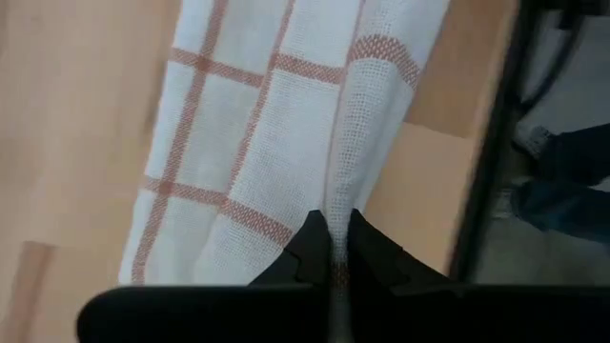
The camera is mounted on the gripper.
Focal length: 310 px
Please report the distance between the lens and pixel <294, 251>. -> ~2.9 inches
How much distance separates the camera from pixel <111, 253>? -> ~6.7 inches
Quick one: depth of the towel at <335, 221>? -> ~3.7 inches
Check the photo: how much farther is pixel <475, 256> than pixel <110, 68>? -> ~1.1 inches
